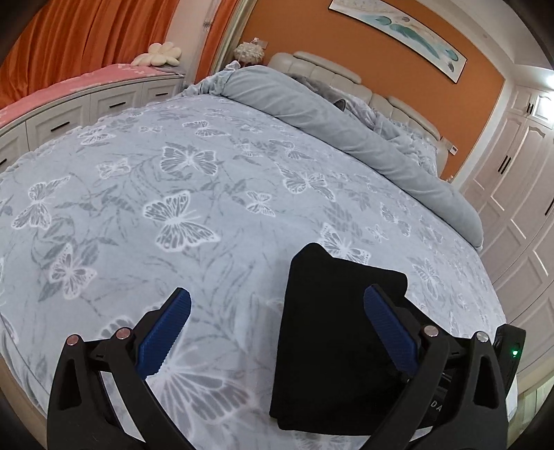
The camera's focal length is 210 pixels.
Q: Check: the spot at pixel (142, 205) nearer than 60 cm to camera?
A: Yes
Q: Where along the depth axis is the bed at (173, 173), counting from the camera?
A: 34.3 cm
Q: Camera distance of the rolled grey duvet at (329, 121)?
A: 86.9 cm
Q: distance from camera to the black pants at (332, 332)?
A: 20.4 cm
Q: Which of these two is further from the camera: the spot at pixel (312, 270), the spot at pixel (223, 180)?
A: The spot at pixel (223, 180)
